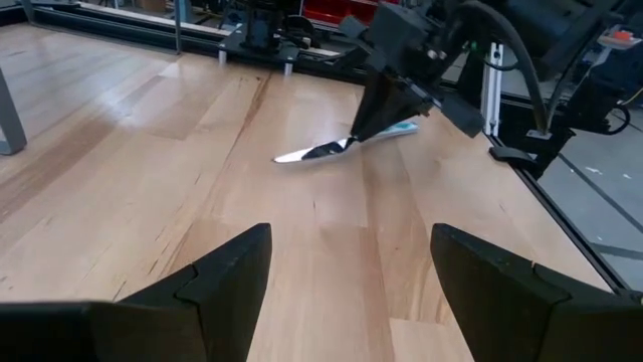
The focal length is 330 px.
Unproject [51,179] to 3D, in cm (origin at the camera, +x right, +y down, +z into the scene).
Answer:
(-20.6, -0.3, 24.3)

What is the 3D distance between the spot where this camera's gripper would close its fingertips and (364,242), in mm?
147

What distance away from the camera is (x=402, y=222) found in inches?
11.03

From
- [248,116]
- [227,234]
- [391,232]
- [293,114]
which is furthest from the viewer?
[293,114]

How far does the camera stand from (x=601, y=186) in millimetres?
2350

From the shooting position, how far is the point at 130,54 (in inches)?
18.65

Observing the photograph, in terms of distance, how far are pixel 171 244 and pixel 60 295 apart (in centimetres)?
6.2

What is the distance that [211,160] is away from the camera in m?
0.30

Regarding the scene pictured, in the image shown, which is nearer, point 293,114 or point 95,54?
point 293,114

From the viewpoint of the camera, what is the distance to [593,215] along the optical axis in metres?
1.99

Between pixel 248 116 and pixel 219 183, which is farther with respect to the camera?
pixel 248 116

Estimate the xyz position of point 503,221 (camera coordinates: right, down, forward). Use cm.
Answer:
(17.2, 3.6, 31.0)

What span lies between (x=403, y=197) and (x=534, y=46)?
0.17 m

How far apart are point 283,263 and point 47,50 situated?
46.6cm

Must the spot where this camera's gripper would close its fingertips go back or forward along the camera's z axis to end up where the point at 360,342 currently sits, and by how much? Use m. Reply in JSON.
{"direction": "forward", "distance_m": 0.077}

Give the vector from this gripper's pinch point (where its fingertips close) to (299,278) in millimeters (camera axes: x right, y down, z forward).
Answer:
(-26, 43, 105)

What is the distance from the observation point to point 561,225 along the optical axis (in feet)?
1.06

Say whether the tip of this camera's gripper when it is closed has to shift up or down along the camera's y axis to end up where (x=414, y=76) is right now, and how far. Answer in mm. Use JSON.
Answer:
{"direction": "up", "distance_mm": 116}

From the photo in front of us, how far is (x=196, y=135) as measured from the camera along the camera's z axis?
33.1cm

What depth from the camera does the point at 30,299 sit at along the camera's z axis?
6.74 inches

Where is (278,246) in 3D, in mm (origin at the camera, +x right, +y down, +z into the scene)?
(-32, 45, 233)

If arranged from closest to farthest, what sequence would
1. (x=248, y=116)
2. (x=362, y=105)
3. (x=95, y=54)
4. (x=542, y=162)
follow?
(x=362, y=105)
(x=248, y=116)
(x=95, y=54)
(x=542, y=162)

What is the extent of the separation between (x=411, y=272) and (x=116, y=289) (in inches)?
7.49

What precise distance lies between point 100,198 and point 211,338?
22.6cm

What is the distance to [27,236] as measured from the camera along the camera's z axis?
20.1 centimetres

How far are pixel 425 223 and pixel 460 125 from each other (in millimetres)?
91

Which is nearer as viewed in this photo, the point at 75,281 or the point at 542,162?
the point at 75,281
